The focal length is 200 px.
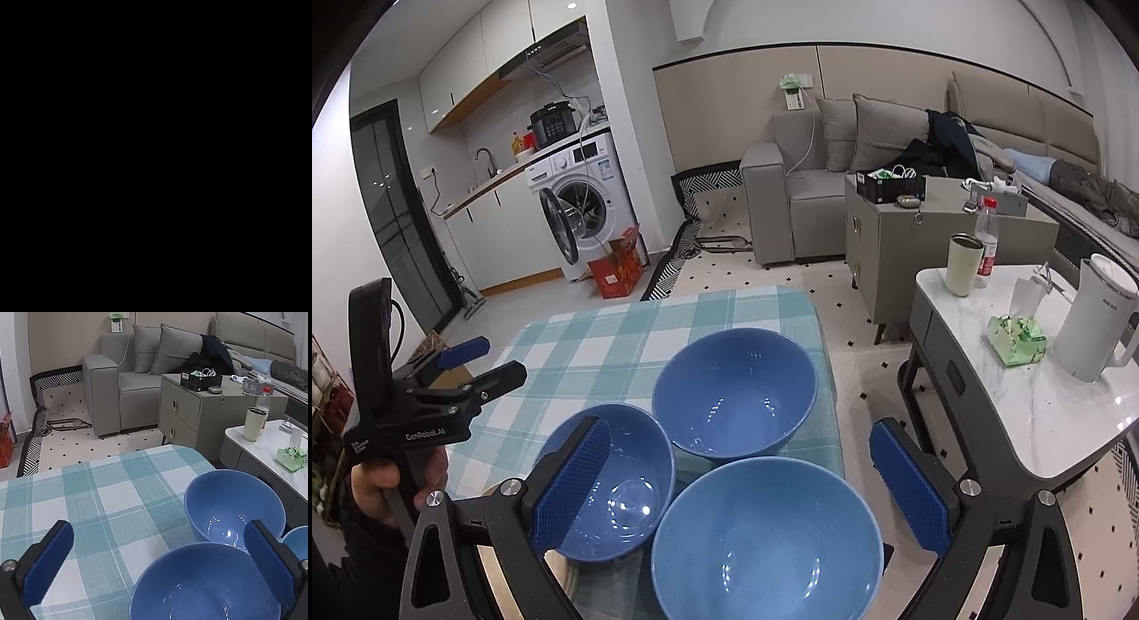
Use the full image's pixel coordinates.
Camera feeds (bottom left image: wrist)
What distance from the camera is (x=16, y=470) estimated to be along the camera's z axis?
1.121m

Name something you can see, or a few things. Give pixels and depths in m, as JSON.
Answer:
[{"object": "checked tablecloth", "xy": [61, 507], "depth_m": 0.376}]

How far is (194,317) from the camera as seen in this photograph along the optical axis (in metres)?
1.766

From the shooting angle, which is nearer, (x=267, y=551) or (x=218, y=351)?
(x=267, y=551)

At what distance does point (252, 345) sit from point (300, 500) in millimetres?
2402

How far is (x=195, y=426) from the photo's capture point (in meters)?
0.945

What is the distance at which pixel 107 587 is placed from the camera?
0.260 m

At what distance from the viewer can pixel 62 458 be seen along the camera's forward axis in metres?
1.250

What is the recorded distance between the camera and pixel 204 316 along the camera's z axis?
5.854 ft

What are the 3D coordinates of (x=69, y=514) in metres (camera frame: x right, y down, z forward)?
(-0.165, 0.096, 0.365)

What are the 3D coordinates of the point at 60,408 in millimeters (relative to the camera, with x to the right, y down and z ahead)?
(-961, -579, 1868)

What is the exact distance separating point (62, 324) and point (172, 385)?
4.332ft

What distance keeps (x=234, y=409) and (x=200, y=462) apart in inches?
21.82

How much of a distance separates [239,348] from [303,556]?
252.5 centimetres

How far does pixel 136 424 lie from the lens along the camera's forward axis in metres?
1.496

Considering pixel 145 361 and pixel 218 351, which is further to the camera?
pixel 145 361

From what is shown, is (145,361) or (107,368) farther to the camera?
(145,361)

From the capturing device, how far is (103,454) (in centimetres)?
130.2
